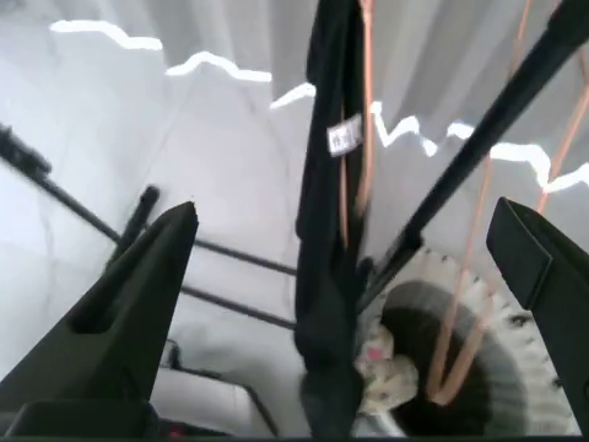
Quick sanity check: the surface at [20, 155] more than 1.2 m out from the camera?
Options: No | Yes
No
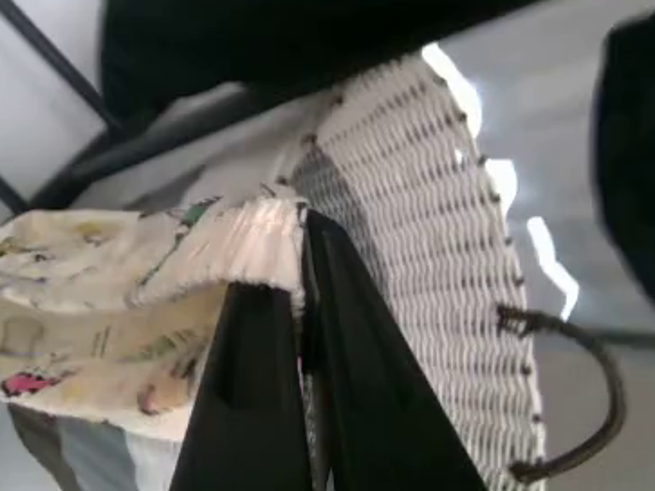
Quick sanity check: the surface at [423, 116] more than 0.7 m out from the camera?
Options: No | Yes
No
